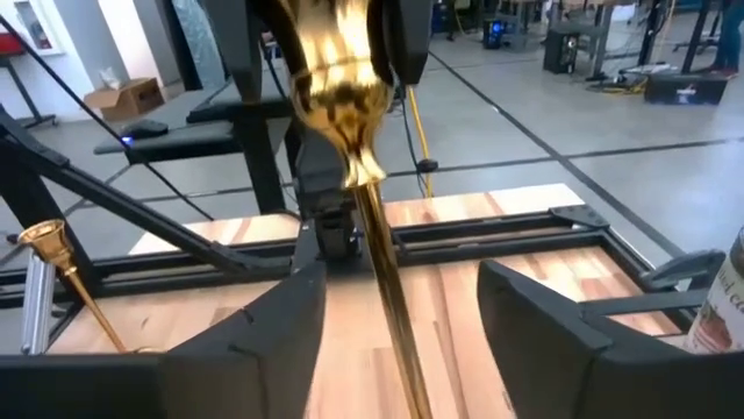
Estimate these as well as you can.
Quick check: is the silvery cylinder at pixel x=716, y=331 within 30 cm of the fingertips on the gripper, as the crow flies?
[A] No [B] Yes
B
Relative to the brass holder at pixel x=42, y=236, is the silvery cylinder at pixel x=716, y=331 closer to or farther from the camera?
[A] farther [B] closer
B
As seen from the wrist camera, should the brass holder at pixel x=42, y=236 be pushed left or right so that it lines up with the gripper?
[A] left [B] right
B
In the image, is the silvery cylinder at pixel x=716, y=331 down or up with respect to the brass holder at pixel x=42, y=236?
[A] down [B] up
A
